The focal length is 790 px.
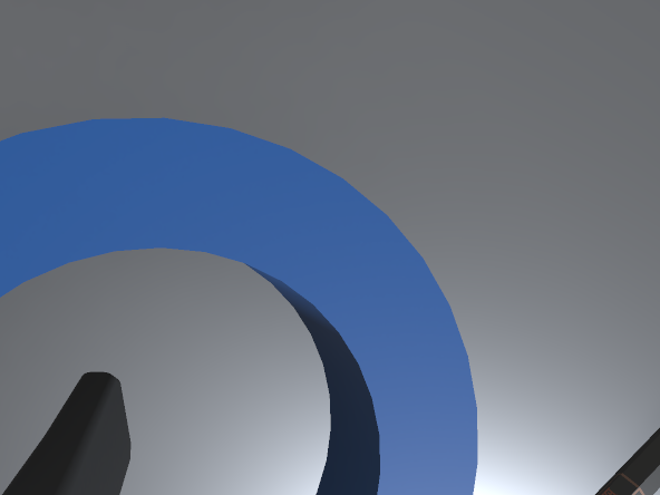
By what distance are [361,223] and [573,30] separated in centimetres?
7.4

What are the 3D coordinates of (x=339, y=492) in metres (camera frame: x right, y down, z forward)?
(0.002, 0.046, 0.149)

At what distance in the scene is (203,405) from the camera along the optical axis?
147mm

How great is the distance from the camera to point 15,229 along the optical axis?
110mm

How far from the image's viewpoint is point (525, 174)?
0.548ft

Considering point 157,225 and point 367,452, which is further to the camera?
point 367,452

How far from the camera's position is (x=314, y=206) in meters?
0.125

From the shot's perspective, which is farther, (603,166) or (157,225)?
(603,166)

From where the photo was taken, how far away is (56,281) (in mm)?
136

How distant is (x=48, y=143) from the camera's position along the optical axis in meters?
0.111

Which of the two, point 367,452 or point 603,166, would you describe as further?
point 603,166

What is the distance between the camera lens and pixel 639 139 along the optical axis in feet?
0.579

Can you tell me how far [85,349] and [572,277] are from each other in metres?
0.103

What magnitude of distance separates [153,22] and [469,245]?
0.076m

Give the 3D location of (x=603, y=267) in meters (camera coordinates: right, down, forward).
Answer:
(0.061, 0.004, 0.177)

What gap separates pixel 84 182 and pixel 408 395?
6.4 cm

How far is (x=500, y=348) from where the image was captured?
16.9 centimetres
